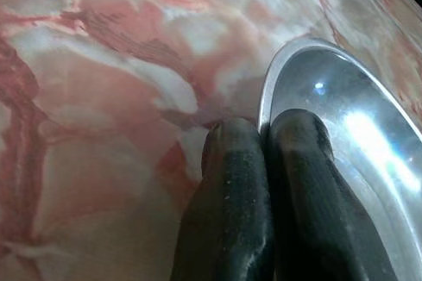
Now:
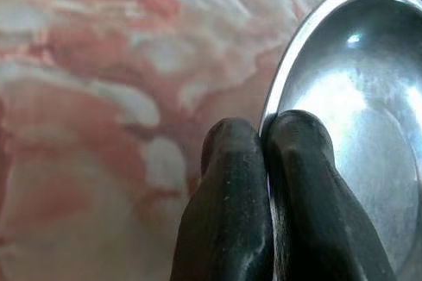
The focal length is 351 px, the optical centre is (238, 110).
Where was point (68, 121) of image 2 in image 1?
[105, 102]
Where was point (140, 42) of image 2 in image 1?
[175, 18]
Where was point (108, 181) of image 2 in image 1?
[148, 173]
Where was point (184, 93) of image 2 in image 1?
[220, 78]
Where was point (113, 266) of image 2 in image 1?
[156, 271]
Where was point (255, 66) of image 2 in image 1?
hidden
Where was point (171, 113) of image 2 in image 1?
[208, 99]
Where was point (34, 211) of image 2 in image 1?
[73, 205]
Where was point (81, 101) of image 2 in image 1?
[118, 80]
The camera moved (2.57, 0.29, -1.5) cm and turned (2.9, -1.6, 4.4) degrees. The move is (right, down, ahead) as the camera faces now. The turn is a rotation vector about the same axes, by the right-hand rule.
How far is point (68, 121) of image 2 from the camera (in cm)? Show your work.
Same point in image 1: (105, 102)
Lens distortion: small
Corrected for the turn = (105, 102) rotated by (-2.9, 1.6, -4.4) degrees = (116, 130)
Disparity in x = 116 - 68 = 48 px
Pixels from centre = 116 - 238 = -122 px
Depth = (focal length * move right - pixels from centre * move ahead) / disparity = (351 * 2.57 - (-122) * (-1.5)) / 48 = (902.07 - 183) / 48 = 719.07 / 48 = 15.0 cm
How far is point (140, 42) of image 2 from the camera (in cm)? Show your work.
Same point in image 1: (175, 18)
Lens distortion: small
Corrected for the turn = (175, 18) rotated by (-2.9, 1.6, -4.4) degrees = (180, 42)
Disparity in x = 180 - 140 = 40 px
Pixels from centre = 180 - 238 = -58 px
Depth = (focal length * move right - pixels from centre * move ahead) / disparity = (351 * 2.57 - (-58) * (-1.5)) / 40 = (902.07 - 87) / 40 = 815.07 / 40 = 20.4 cm
